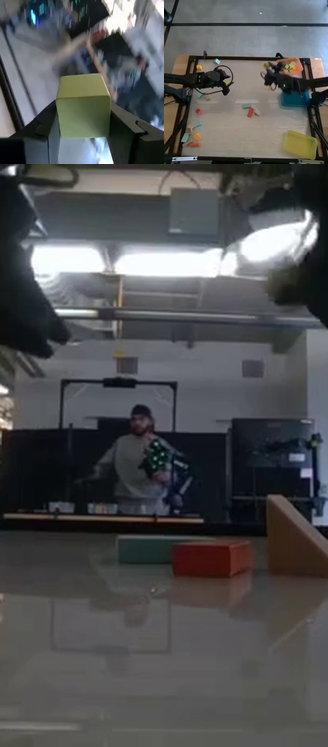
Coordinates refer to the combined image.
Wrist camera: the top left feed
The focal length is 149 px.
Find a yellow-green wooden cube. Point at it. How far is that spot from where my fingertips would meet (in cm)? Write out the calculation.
Where the fingertips would meet: at (79, 106), depth ≈ 10.9 cm
Yellow-green wooden cube: at (83, 110), depth ≈ 8.4 cm
Forward = object depth - fingertip depth = 8.4 - 10.9 = -2.5 cm
Right of the fingertips ≈ 0.0 cm
Down from the fingertips ≈ -0.2 cm
Straight-line distance = √(forward² + right² + down²) = √((-2.5)² + 0.0² + (-0.2)²) = 2.5 cm
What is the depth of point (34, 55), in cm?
266.2
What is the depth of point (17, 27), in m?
2.576
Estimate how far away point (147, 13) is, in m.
3.140
